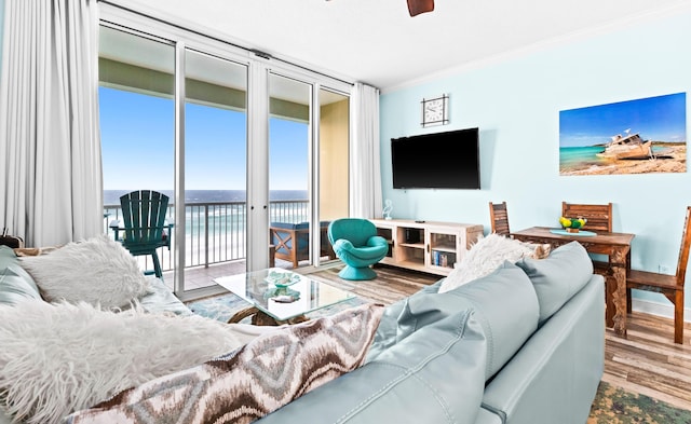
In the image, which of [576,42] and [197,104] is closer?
[576,42]

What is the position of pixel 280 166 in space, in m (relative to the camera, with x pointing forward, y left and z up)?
(4.53, 0.84, 0.58)

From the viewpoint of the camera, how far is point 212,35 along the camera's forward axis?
353 cm

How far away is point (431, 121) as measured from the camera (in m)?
4.70

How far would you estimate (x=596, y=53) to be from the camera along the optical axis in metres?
3.37

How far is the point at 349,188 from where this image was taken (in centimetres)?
519

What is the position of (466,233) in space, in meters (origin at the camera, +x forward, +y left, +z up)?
(3.98, -1.37, -0.24)

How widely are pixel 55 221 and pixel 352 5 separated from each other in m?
2.90

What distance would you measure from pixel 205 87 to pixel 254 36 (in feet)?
4.44

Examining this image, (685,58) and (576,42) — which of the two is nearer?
(685,58)

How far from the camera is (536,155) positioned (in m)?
3.76

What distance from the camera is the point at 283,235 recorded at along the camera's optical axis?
479cm

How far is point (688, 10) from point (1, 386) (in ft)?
14.9

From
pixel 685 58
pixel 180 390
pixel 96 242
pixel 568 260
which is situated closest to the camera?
pixel 180 390

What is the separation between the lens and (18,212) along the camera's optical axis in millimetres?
2494

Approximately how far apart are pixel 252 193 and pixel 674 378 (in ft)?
12.0

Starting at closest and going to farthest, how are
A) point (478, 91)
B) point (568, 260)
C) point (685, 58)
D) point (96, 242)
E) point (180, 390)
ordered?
point (180, 390) → point (568, 260) → point (96, 242) → point (685, 58) → point (478, 91)

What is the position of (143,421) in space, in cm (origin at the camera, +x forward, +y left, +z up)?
(44, 26, -26)

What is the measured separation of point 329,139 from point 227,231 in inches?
83.2

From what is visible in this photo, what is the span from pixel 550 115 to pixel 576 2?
1.06 m

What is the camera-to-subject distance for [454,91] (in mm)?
4465

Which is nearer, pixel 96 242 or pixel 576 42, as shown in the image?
pixel 96 242

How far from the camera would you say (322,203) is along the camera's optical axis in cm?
562
